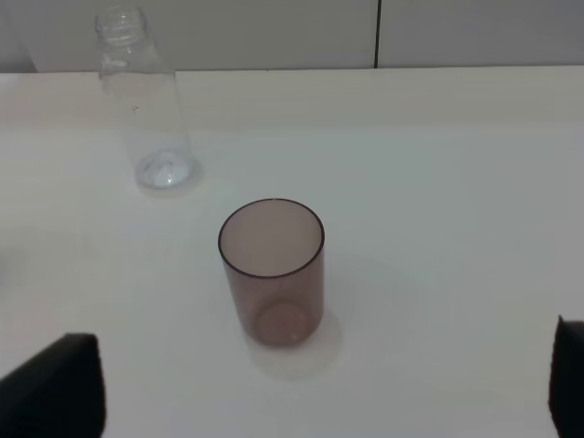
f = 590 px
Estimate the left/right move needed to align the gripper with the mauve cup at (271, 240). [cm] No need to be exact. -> 2 left
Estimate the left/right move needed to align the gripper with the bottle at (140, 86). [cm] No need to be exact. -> 13 left
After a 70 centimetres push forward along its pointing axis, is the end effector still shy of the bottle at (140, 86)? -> no
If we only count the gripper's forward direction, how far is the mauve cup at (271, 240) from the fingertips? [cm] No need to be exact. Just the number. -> 28
